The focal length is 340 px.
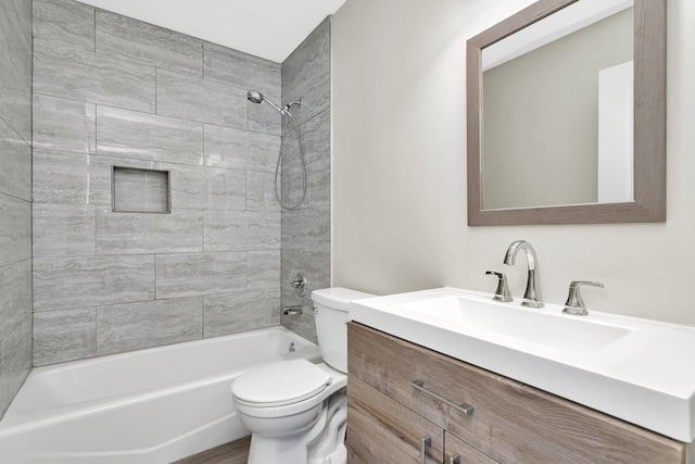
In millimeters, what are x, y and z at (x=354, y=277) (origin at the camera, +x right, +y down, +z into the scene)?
(41, 262, 1965)

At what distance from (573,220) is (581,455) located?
0.68m

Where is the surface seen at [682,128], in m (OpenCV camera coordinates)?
(0.82, -0.25, 0.83)

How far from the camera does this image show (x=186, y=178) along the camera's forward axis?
236 centimetres

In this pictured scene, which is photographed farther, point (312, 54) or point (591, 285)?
point (312, 54)

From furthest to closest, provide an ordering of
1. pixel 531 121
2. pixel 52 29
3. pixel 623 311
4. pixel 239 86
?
pixel 239 86 → pixel 52 29 → pixel 531 121 → pixel 623 311

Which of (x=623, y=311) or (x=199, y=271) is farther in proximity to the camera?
(x=199, y=271)

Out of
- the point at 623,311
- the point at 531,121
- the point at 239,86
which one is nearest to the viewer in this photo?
the point at 623,311

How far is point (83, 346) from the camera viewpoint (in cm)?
204

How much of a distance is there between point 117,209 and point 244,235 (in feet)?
2.69

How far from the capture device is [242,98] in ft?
8.43

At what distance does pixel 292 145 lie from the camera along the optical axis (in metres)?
2.60

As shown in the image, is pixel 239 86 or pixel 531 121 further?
pixel 239 86

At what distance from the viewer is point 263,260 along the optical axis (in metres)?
2.68

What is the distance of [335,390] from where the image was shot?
1.63 metres

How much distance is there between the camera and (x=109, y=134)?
2111 mm

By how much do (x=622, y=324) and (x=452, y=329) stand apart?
18.2 inches

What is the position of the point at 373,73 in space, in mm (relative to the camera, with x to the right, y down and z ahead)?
(136, -844, 1818)

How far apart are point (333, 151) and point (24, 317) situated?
1.87 m

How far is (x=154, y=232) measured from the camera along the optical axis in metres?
2.26

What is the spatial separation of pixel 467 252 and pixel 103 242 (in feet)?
6.92

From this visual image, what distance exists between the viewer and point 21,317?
1.68 m

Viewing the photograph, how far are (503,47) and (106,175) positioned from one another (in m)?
2.24
